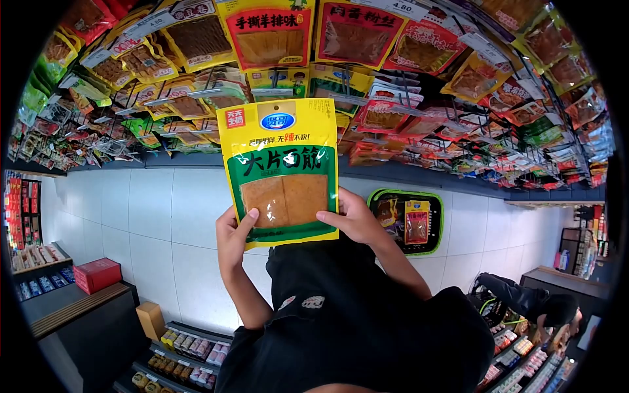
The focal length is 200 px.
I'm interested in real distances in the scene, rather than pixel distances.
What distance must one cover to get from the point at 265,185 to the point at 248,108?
0.427 feet

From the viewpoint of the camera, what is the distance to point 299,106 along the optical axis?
294 millimetres

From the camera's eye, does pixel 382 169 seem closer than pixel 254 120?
No

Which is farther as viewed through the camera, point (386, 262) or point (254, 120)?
point (386, 262)

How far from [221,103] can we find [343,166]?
95.5cm

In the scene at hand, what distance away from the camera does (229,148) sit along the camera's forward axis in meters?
0.294

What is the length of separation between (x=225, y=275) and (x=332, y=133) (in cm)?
31.0

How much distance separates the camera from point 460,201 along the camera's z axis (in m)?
1.512

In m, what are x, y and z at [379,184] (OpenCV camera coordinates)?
(0.517, -0.126, 1.493)

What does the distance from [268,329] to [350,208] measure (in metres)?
0.245

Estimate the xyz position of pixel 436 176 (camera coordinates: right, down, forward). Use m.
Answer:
(0.955, -0.188, 1.336)

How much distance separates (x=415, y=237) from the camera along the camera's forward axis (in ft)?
3.638

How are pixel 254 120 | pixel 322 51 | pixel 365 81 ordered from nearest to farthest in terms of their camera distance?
1. pixel 254 120
2. pixel 322 51
3. pixel 365 81

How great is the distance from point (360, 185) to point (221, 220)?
133.3 centimetres

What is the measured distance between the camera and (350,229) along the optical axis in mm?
330

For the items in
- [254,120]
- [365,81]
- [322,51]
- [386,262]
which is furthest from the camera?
[365,81]

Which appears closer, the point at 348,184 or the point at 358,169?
the point at 358,169

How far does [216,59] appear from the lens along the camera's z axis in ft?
1.286

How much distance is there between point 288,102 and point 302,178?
12.8 centimetres

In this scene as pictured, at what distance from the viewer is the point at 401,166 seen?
129.4 cm

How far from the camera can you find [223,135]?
0.281 metres

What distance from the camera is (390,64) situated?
42.2 cm

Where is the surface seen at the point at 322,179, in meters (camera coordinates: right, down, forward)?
(0.017, -0.037, 0.343)
